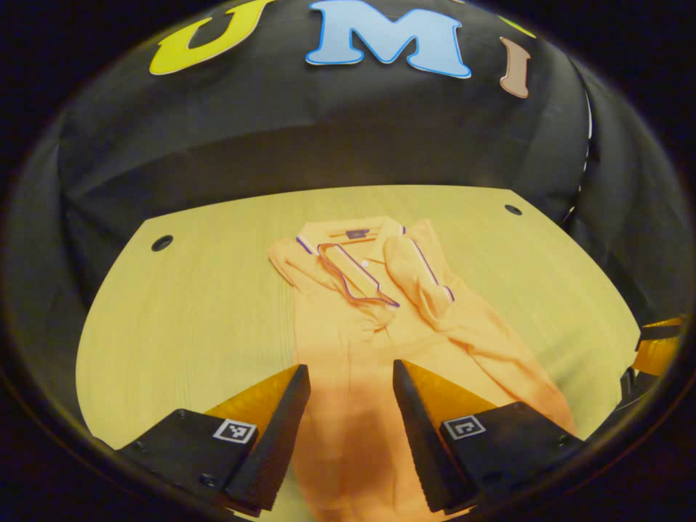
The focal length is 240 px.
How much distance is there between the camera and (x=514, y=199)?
1.882ft

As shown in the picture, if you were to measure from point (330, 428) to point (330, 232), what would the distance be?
0.342m

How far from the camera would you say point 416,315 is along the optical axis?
10.61 inches

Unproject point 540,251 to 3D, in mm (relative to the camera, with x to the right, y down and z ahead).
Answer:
(400, -26, 360)

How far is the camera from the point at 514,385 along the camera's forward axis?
17.2cm

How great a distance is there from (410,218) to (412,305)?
226 millimetres

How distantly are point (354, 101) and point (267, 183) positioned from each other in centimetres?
31.1

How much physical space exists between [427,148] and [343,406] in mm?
633

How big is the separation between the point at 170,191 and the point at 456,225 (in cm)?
70.8

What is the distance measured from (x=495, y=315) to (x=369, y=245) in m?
0.235

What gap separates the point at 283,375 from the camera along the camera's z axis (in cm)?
12.2

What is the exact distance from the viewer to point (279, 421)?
74 millimetres

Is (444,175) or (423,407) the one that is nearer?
(423,407)

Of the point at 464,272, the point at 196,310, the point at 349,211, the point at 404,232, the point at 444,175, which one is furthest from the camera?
the point at 444,175

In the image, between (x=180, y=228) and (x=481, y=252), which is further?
(x=180, y=228)

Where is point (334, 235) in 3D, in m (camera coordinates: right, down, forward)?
(-0.024, -0.052, 0.407)

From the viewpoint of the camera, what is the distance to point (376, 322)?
0.258m

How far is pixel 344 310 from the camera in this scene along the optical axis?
0.903 ft

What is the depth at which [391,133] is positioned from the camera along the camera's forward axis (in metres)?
0.483

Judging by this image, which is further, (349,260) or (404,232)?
(404,232)

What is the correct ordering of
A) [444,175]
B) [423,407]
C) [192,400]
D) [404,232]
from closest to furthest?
[423,407]
[192,400]
[404,232]
[444,175]

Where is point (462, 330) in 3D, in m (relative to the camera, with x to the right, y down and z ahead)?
(0.134, 0.092, 0.237)

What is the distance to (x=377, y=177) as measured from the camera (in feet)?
1.845
